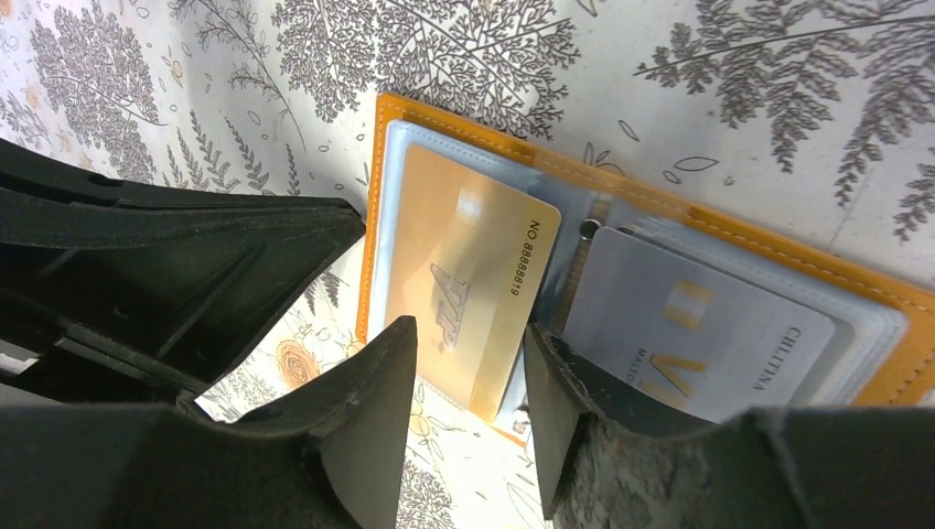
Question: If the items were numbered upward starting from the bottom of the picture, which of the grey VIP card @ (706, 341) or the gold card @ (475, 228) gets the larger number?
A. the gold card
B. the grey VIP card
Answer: A

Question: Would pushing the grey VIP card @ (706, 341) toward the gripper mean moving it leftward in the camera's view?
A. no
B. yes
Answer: B

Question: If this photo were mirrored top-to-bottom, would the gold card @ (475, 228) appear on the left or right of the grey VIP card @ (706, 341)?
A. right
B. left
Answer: B

